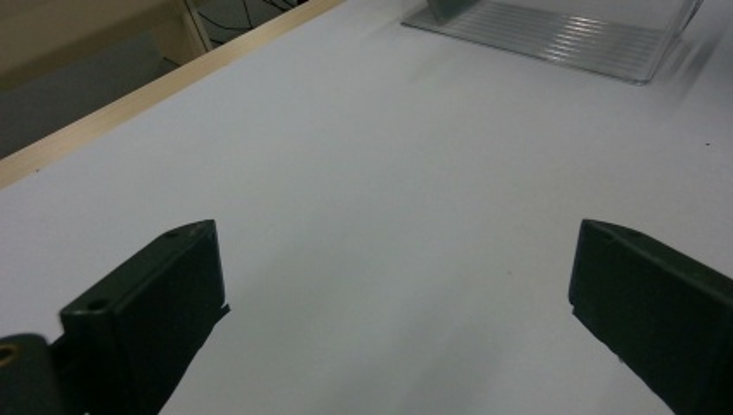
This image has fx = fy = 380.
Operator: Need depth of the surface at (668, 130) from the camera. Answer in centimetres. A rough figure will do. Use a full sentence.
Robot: The z-distance from the camera to the surface at (668, 130) is 27 centimetres.
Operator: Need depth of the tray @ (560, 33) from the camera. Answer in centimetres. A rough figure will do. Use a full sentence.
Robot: The z-distance from the camera to the tray @ (560, 33) is 37 centimetres.
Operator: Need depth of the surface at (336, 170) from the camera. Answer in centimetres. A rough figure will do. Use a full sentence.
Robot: The z-distance from the camera to the surface at (336, 170) is 28 centimetres.
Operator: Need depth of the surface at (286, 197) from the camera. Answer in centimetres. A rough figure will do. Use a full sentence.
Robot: The z-distance from the camera to the surface at (286, 197) is 26 centimetres.
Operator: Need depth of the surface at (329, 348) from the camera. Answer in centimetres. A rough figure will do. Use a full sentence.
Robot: The z-distance from the camera to the surface at (329, 348) is 19 centimetres.
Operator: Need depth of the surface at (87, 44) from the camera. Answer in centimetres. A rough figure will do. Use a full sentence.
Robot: The z-distance from the camera to the surface at (87, 44) is 134 centimetres.
